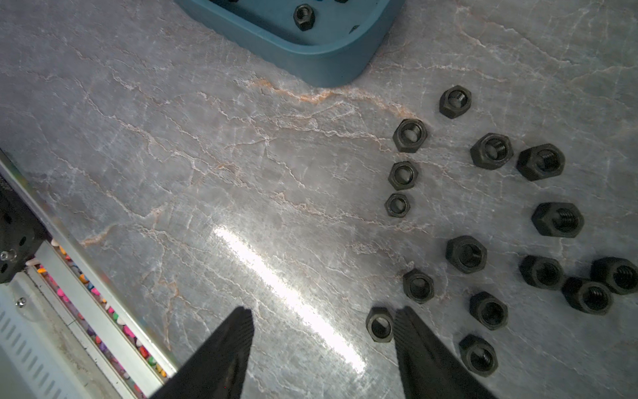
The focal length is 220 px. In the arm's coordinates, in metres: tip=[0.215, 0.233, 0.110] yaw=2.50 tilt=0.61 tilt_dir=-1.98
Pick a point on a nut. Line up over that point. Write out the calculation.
Nut: pixel (557, 218)
Going straight down, the gripper lands at: (338, 274)
Gap right in the picture ~ 0.161 m
Gap up in the picture ~ 0.044 m
Picture right, in the arm's axes = (cos(yaw), sin(yaw)) = (cos(2.50), sin(2.50)) = (-0.801, 0.598)
Picture up, in the arm's axes = (-sin(yaw), cos(yaw)) = (-0.598, -0.801)
Move = gap right * picture right + gap up * picture up = 0.161 * (-0.801, 0.598) + 0.044 * (-0.598, -0.801) = (-0.155, 0.061) m
Goal = tip + move = (0.215, 0.233) + (-0.155, 0.061) = (0.060, 0.294) m
Distance to move = sqrt((-0.155)**2 + 0.061**2) = 0.167 m
Already lined up (within 0.02 m)? 0.167 >= 0.02, so no
